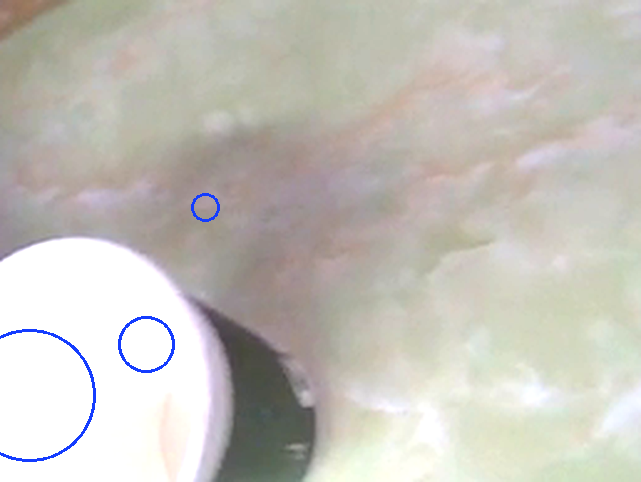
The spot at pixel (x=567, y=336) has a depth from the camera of 30.8 cm.
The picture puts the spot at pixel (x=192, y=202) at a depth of 37.4 cm.
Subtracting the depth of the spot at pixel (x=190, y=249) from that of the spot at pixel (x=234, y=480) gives -11.6 cm.
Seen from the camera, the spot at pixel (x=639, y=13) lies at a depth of 32.4 cm.
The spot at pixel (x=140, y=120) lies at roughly 39.3 cm from the camera.
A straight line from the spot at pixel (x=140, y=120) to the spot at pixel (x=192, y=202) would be 4.4 cm long.
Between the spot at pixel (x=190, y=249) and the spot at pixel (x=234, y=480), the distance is 13.3 cm.
